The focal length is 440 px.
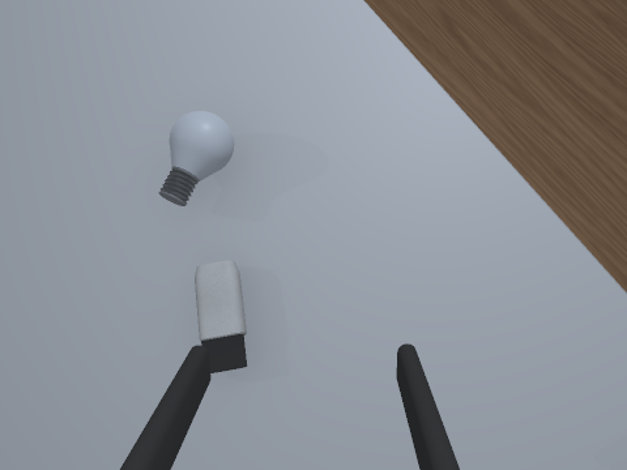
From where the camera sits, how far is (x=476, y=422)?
0.224 metres

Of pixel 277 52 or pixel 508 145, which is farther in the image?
pixel 508 145

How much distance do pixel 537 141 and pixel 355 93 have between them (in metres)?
0.840

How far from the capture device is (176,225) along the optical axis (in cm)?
27.1

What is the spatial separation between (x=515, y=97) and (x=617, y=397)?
939 mm

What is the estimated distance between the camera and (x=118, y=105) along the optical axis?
0.301 metres

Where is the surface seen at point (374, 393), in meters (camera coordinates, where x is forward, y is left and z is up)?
(0.233, -0.032, -0.084)

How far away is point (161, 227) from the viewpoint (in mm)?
272

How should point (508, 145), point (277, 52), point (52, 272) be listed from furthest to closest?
point (508, 145) → point (277, 52) → point (52, 272)

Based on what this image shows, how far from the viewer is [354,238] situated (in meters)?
0.259

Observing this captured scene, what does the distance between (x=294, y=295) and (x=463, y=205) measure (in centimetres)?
11.2

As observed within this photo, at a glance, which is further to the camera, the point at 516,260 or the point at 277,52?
the point at 277,52

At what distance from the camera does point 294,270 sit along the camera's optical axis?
0.256 meters

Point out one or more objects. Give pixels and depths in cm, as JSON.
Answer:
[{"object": "bulb", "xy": [196, 153], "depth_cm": 24.9}, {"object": "plug", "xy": [221, 315], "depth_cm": 23.7}]

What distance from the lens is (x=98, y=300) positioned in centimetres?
26.1

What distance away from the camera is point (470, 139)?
27.2 cm

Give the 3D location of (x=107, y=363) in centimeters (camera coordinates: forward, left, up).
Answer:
(25.0, 11.4, -7.1)

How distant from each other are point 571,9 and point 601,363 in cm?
115.5
